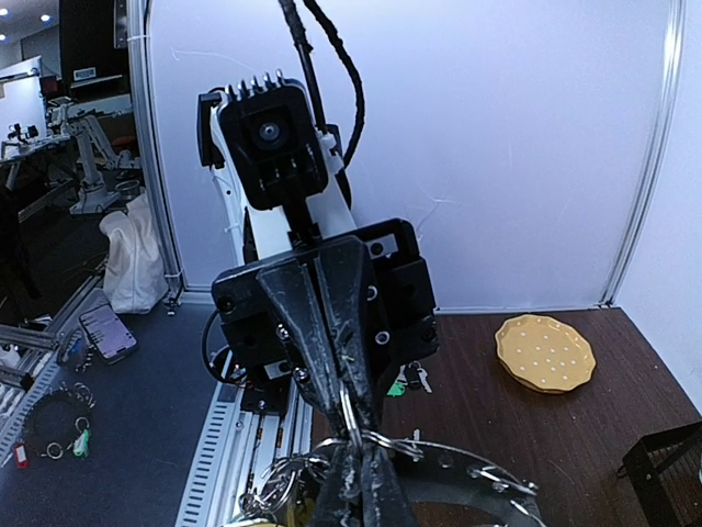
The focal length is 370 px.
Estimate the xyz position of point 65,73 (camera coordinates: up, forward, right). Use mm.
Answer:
(350, 487, -544)

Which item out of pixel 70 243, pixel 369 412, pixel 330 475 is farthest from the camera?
pixel 70 243

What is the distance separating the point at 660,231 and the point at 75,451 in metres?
1.141

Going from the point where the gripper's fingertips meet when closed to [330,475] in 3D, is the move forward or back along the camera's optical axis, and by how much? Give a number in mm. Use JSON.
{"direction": "back", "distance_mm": 18}

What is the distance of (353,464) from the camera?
0.080m

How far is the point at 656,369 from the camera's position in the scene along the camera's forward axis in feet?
1.810

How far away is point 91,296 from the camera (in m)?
0.711

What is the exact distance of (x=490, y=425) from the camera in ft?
1.604

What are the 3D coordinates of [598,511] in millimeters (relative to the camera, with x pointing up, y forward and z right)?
(-333, 343, 323)

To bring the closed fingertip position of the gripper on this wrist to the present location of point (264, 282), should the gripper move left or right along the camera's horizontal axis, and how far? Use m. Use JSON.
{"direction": "left", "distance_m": 0.037}

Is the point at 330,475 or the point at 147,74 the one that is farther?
the point at 147,74

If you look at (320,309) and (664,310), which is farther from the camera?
(664,310)

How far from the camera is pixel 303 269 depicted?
0.481 feet

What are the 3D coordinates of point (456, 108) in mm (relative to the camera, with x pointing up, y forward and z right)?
(264, 595, 175)

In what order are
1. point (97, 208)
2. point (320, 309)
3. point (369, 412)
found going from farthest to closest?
point (97, 208) > point (320, 309) > point (369, 412)

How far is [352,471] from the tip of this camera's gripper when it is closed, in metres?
0.017

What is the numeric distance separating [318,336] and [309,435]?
428 mm

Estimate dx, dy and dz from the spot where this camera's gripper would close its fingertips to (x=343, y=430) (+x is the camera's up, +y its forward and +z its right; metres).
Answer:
(0.009, 0.000, -0.005)

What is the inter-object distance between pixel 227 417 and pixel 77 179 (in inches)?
166.64

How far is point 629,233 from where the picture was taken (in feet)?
2.291

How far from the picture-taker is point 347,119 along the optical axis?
597 millimetres

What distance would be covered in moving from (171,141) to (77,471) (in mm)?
573

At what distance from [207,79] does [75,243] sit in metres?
2.855

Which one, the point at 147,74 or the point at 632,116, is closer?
the point at 147,74

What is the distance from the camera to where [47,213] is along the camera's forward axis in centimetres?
301.4

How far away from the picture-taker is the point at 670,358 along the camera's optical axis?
556 millimetres

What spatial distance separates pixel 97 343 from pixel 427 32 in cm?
79.9
